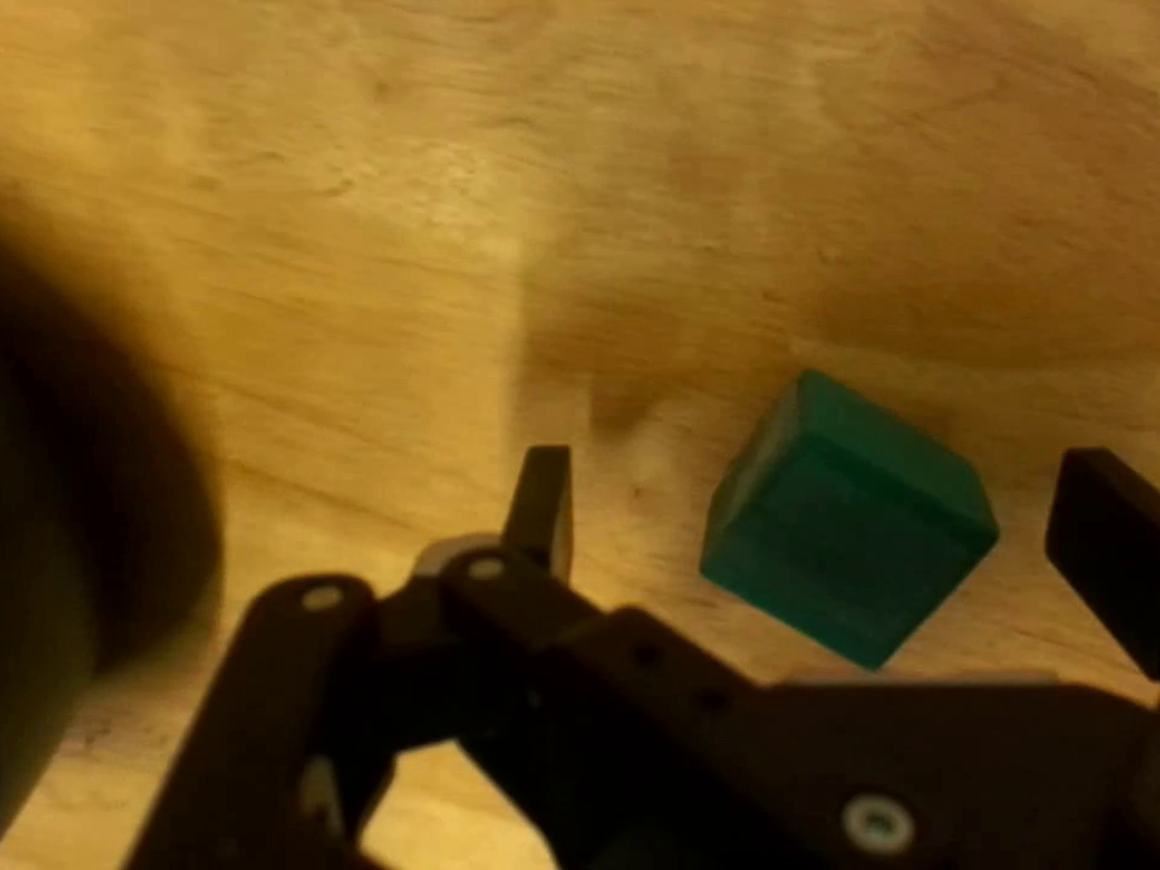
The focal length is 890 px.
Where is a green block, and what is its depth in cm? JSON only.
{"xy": [848, 517], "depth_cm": 15.1}
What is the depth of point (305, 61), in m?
0.174
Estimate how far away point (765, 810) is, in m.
0.070
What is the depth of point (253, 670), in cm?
9.3
